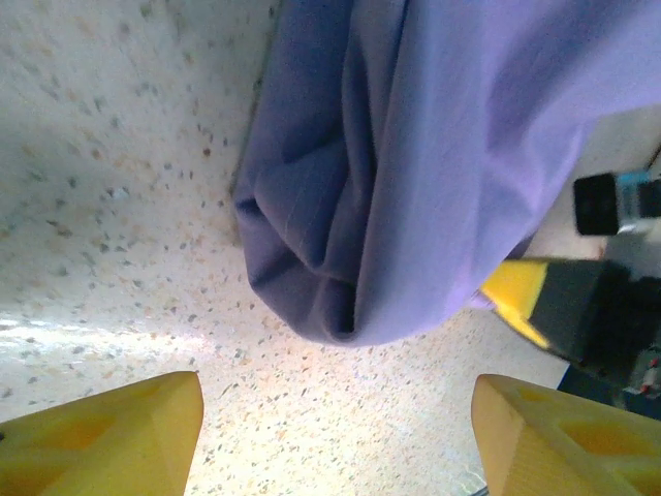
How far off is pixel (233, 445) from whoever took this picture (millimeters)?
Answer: 179
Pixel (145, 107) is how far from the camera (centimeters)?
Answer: 10.5
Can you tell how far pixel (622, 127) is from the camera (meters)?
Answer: 0.382
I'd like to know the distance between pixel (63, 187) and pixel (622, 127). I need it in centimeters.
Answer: 45.9
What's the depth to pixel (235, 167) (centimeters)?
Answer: 12.9
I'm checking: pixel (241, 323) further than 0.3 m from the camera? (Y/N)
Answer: N
